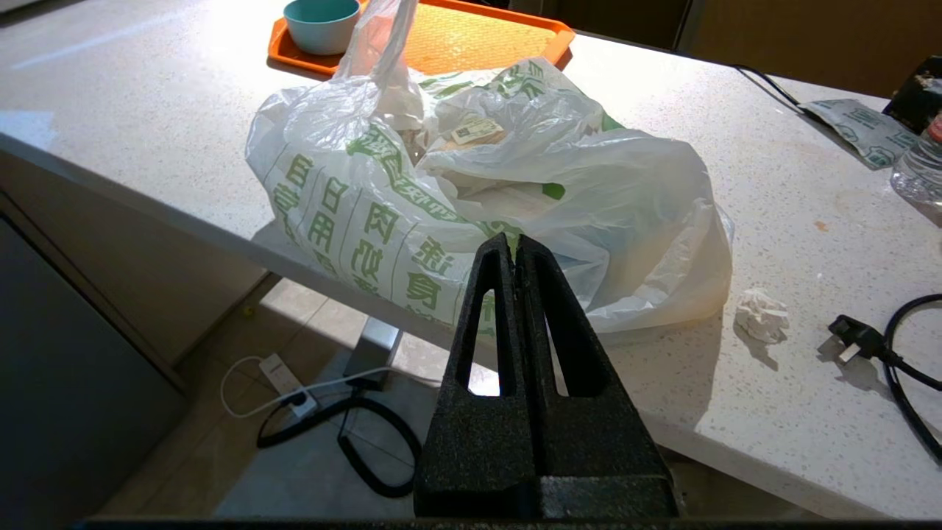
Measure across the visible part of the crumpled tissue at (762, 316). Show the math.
Actual size ≈ 3.4 cm
Endpoints: (750, 336), (774, 300)
Size in pixels = √((774 - 750)² + (336 - 300)²) = 43 px
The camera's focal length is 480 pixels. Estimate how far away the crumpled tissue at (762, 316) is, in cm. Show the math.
Depth = focal length · actual size / size in pixels = 480 · 3.4 / 43 = 38.0 cm
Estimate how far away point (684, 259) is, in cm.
30.1
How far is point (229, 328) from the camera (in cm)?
134.8
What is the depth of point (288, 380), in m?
1.224
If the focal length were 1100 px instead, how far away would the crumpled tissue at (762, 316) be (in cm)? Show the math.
Depth = focal length · actual size / size in pixels = 1100 · 3.4 / 43 = 87.0 cm
